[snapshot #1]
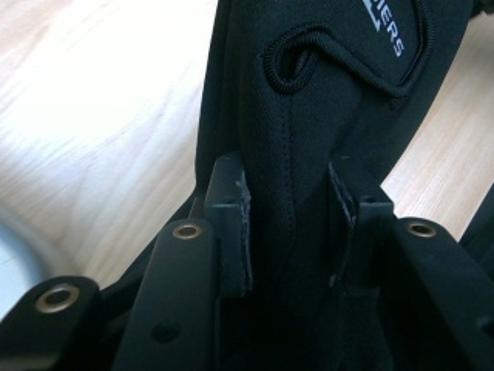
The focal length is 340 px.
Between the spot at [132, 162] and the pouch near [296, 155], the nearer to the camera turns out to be the pouch near [296, 155].
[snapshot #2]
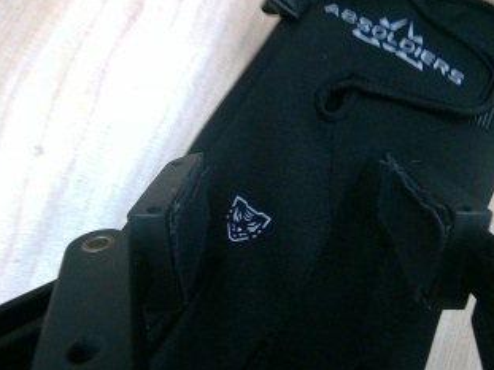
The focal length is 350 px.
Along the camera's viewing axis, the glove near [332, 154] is 9.5 cm out.
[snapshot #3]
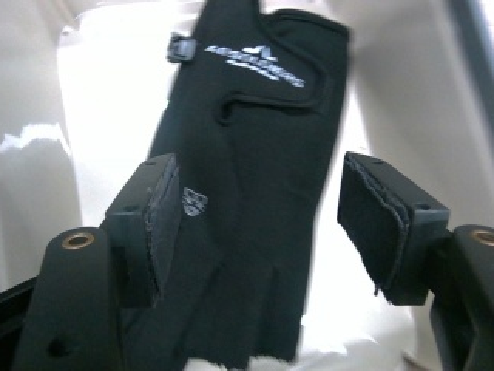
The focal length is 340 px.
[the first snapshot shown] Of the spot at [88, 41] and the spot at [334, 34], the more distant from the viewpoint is the spot at [88, 41].
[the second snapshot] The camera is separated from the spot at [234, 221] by 9.6 cm.
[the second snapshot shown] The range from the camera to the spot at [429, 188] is 7.6 cm.
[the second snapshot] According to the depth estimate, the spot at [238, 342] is 9.3 cm from the camera.
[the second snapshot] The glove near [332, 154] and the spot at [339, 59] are 2.9 cm apart.
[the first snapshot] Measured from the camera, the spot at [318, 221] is 9.6 cm away.
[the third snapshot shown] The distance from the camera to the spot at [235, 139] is 19.7 cm.
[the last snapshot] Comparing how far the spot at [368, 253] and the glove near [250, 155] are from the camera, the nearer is the spot at [368, 253].
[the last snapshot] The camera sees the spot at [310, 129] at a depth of 20.2 cm.
